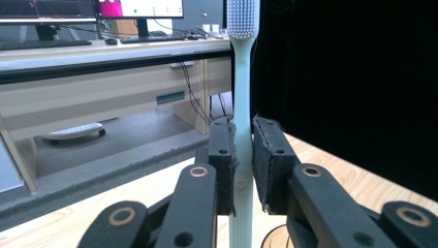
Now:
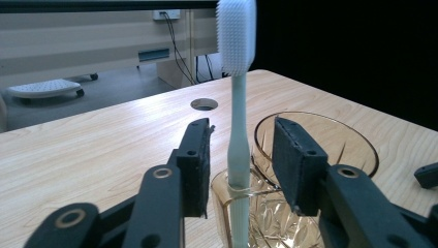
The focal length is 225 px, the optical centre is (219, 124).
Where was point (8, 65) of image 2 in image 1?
[44, 116]
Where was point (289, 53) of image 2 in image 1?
[299, 93]
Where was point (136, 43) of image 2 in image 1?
[155, 89]
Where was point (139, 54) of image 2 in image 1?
[157, 98]
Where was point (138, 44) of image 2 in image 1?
[157, 89]
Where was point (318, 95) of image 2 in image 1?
[324, 159]
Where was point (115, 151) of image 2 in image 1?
hidden
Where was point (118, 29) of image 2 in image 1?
[138, 77]
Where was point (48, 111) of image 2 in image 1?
[72, 151]
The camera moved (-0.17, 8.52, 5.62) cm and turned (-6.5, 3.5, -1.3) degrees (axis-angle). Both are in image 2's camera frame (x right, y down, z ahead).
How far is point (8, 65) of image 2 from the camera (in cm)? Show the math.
In image 1: (44, 116)
Lens distortion: small
Without the rotation = (44, 116) rotated by (6.5, -3.5, 1.3) degrees = (19, 85)
Disparity in y = 85 - 65 = 20 px
Pixels from centre = 85 - 124 = -39 px
Depth = (focal length * move down - pixels from centre * move ahead) / disparity = (225 * 8.52 - (-39) * 5.62) / 20 = (1917 - (-219.18)) / 20 = 2136.18 / 20 = 106.8 cm
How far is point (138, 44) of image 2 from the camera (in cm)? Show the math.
In image 1: (157, 89)
Lens distortion: small
Without the rotation = (157, 89) rotated by (6.5, -3.5, 1.3) degrees = (141, 60)
Disparity in y = 60 - 44 = 16 px
Pixels from centre = 60 - 124 = -64 px
Depth = (focal length * move down - pixels from centre * move ahead) / disparity = (225 * 8.52 - (-64) * 5.62) / 16 = (1917 - (-359.68)) / 16 = 2276.68 / 16 = 142.3 cm
